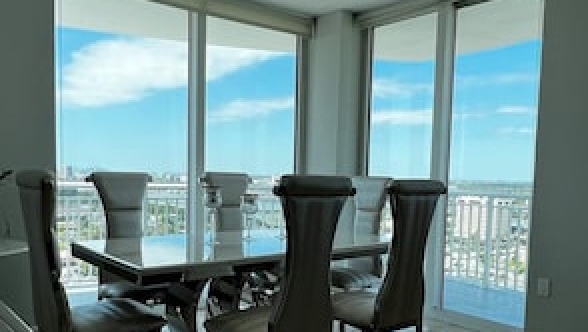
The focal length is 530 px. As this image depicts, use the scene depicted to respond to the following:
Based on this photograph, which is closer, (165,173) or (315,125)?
(165,173)

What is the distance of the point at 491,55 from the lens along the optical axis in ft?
13.1

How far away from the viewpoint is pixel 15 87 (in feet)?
10.8

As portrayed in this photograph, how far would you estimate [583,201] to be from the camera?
3207mm

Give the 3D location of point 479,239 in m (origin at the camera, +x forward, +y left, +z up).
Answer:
(4.08, -1.42, -0.58)

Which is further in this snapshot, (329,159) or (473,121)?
(329,159)

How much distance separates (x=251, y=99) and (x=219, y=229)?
161 cm

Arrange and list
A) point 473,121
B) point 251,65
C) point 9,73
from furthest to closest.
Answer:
point 251,65 → point 473,121 → point 9,73

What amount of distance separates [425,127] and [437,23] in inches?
31.4

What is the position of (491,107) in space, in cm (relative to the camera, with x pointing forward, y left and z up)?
(394, -143, 41)

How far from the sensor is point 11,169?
10.7 feet

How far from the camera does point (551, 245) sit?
11.0 ft

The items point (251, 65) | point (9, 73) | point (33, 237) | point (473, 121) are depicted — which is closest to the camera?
point (33, 237)

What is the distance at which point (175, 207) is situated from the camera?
4.35 m

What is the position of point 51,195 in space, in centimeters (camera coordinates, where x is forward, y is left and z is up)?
(209, 96, -12)

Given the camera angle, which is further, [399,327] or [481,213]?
[481,213]

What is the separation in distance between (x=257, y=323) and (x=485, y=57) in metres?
2.72

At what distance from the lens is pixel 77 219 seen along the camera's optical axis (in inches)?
156

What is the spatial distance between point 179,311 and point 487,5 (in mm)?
3045

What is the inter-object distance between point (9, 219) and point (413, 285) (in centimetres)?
245

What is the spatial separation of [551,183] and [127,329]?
2.66 m

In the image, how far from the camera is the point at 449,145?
414 centimetres

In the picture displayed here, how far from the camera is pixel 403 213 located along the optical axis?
8.26ft
